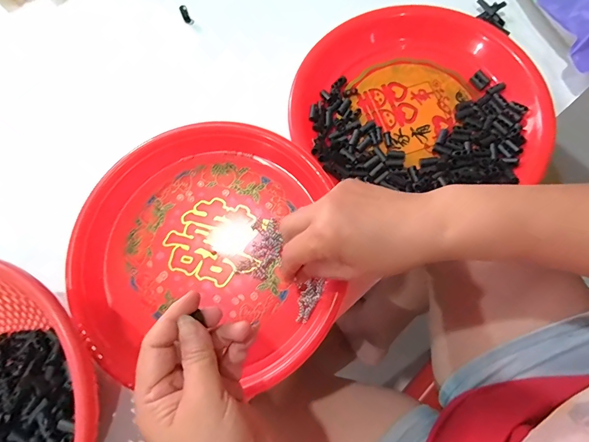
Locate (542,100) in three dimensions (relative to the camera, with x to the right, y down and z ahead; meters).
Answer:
(0.252, -0.122, 0.350)

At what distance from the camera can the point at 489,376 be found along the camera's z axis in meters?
0.372

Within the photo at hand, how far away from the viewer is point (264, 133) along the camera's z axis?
0.350 metres

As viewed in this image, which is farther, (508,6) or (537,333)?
(508,6)

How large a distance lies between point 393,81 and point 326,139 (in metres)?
0.105

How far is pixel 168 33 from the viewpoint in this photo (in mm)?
440

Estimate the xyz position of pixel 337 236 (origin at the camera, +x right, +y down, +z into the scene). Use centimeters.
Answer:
(2.9, 1.0, 23.8)

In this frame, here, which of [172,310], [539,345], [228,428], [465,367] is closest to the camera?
[228,428]

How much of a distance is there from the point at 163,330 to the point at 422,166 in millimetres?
278

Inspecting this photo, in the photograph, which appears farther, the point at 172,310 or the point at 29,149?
the point at 29,149

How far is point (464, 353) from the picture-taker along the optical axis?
392 millimetres

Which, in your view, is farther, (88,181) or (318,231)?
(88,181)

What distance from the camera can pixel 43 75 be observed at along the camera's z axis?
457 millimetres

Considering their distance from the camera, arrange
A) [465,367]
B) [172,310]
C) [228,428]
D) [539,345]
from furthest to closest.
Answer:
[465,367]
[539,345]
[172,310]
[228,428]

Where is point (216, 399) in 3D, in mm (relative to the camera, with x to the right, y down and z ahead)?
(-45, 103, 205)

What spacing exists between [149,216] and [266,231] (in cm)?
12.3

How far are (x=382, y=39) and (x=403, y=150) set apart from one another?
0.458 ft

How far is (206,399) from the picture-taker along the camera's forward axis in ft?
0.670

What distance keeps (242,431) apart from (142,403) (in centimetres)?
6.2

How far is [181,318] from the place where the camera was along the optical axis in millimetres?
226

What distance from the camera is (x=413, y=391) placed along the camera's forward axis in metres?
0.755

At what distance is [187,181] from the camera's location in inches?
14.67

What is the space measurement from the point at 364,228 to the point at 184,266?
0.192m
